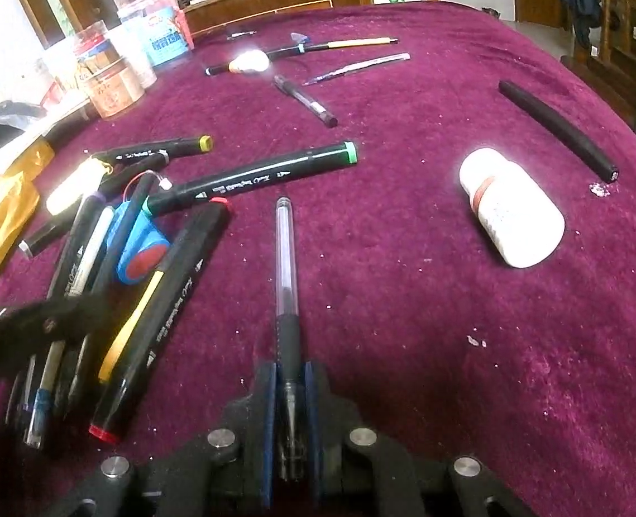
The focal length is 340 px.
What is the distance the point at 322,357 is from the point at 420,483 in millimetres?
72

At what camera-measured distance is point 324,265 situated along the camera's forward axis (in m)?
0.162

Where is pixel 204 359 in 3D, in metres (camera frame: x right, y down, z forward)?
(-0.049, 0.044, 0.139)

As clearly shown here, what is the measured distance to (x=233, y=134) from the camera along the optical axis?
276mm

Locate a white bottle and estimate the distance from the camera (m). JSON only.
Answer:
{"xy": [511, 208], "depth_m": 0.128}

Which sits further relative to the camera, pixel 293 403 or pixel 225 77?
pixel 225 77

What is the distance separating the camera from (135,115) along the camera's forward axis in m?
0.393

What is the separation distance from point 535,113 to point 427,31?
0.306 metres

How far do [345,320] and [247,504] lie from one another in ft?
0.294

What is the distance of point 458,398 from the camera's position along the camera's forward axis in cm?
11.0

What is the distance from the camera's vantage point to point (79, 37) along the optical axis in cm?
33.6

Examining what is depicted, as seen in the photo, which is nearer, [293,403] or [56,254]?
[293,403]

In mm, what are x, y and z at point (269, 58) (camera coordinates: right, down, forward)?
(-58, -274, 410)

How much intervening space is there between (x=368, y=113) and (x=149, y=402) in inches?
9.78

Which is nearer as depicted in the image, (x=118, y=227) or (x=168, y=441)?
(x=168, y=441)

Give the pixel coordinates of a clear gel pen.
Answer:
(285, 264)

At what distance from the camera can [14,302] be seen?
0.634ft

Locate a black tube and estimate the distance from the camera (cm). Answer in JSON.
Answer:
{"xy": [556, 129], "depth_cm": 20.4}

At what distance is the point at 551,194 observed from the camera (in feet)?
0.550

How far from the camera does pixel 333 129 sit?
248 millimetres
